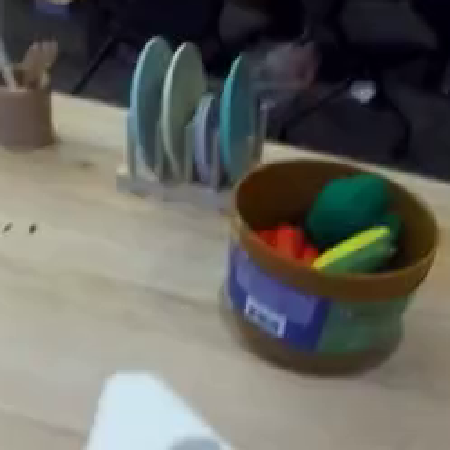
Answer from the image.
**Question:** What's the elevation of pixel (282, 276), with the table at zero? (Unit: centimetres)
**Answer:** It's 8.4 cm up.

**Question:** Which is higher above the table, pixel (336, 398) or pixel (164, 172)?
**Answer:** Pixel (164, 172) is higher.

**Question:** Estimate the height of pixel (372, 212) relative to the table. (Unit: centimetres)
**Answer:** Its height is 9.5 cm.

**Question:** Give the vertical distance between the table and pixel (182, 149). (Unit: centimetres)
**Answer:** Its height is 4.8 cm.

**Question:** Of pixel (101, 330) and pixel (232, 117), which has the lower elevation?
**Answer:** It's pixel (101, 330).

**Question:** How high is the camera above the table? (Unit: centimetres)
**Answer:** It's 33.0 cm up.

